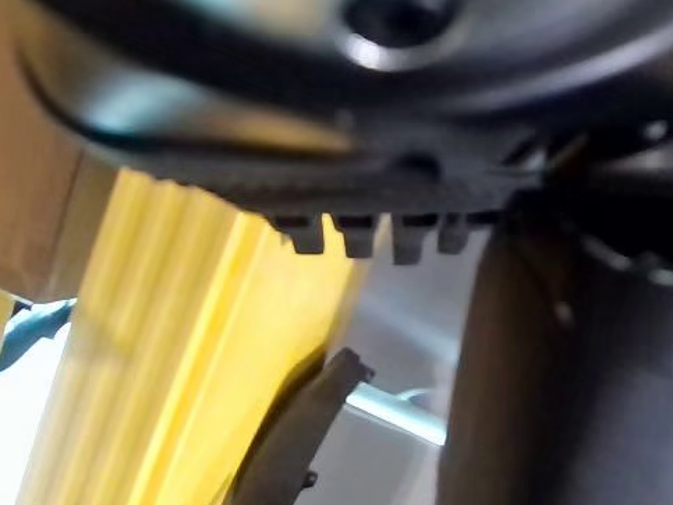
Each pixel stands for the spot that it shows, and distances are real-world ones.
Question: Any idea how far point column 291, row 169 is from point column 163, row 229? No need to be exact.
Answer: Around 75 mm, point to point.

Question: Any idea how far point column 241, row 366 is from point column 81, row 433? No need to be exact.
Answer: Around 59 mm, point to point.

Question: Any idea how far point column 617, row 416 is from point column 304, row 247? No need to be exact.
Answer: Around 86 mm, point to point.

Question: farther from camera: point column 617, row 416 than point column 81, row 433? Answer yes or no.
Answer: no

Question: How far back from the lens is point column 315, row 230? No need to be exact.
Answer: I'd estimate 107 mm.

Question: I want the depth gap: how far behind point column 291, row 169 is point column 241, row 366? No need to be exact.
Answer: Close to 120 mm.

Question: Need depth of point column 304, row 247 from the camera. No need to be exact.
Answer: Maybe 117 mm.

Question: Need depth of point column 163, row 229 from the camera. No need to be exact.
Answer: I'd say 121 mm.

